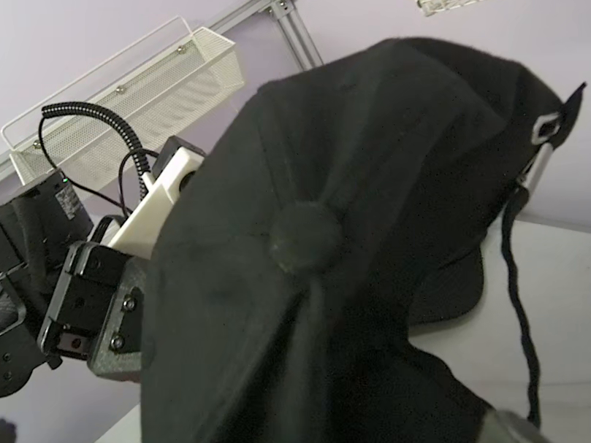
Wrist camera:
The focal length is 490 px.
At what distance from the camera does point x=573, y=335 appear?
Approximately 49.7 centimetres.
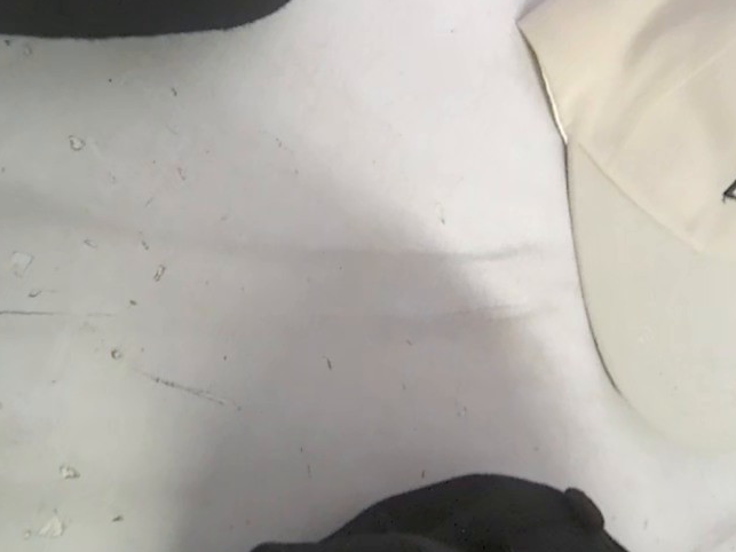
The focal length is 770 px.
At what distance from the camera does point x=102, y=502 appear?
Approximately 18.1 centimetres.
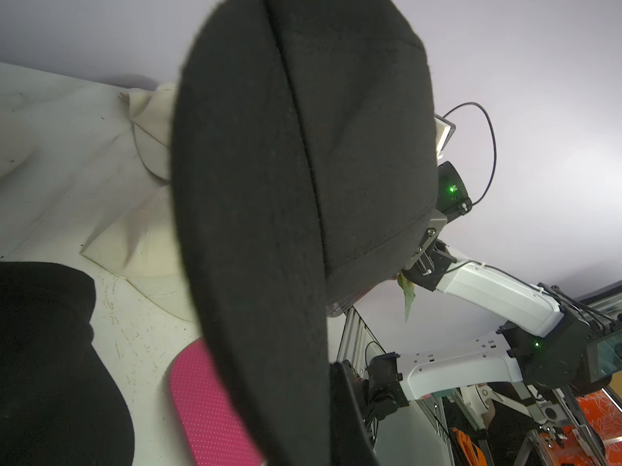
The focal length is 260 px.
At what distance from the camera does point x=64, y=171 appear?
Approximately 36.4 centimetres.
